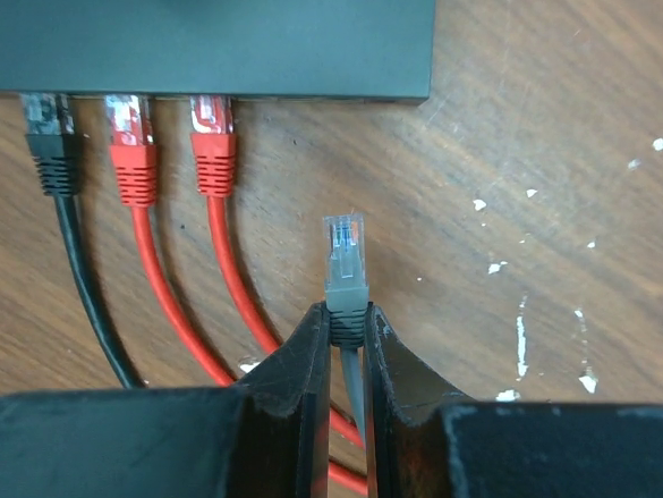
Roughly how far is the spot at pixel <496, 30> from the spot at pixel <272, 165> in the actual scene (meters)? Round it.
0.09 m
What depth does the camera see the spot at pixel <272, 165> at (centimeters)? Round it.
17 cm
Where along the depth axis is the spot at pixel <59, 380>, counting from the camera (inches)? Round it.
8 in
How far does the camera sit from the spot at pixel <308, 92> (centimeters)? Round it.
14 cm
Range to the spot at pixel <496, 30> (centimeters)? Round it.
15 cm
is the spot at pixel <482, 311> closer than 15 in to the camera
yes
